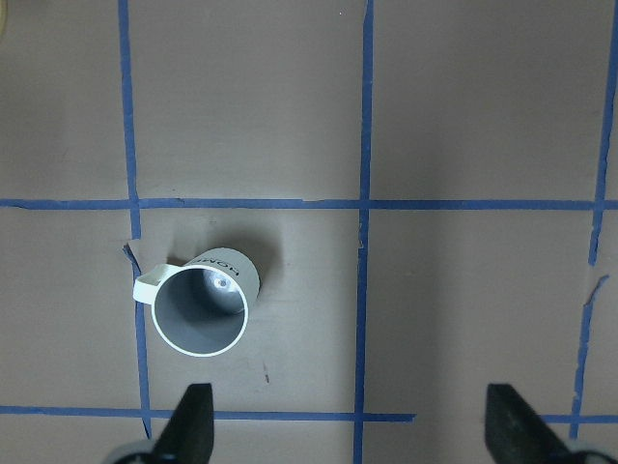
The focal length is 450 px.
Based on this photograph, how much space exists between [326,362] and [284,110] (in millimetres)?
276

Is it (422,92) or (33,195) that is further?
(33,195)

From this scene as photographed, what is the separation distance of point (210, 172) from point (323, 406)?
291mm

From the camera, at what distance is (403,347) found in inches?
19.70

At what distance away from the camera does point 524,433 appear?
0.381 feet

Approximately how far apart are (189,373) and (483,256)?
1.144ft

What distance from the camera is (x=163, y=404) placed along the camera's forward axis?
20.50 inches

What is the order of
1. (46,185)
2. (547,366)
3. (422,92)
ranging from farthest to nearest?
(547,366) > (46,185) > (422,92)

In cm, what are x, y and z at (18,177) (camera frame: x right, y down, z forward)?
(-31.1, -5.6, 47.0)

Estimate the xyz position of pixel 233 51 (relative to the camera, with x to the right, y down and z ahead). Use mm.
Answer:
(-81, -174, 438)

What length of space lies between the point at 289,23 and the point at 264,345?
0.335 metres

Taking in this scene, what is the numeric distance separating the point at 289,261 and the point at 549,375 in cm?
31.8

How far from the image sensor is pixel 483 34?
1.407ft

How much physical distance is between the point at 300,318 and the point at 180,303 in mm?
130

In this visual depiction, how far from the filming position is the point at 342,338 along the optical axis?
50.0 centimetres

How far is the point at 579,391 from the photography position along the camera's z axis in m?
0.507

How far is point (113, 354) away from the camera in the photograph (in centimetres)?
51.0

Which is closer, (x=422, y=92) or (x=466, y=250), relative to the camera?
(x=422, y=92)

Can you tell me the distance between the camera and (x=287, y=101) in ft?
1.467

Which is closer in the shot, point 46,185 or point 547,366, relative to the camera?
point 46,185

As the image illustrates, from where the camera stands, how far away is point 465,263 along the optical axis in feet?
1.571

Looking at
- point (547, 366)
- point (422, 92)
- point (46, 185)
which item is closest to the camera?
point (422, 92)

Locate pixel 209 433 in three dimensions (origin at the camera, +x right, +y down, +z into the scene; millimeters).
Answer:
(-33, 61, 136)
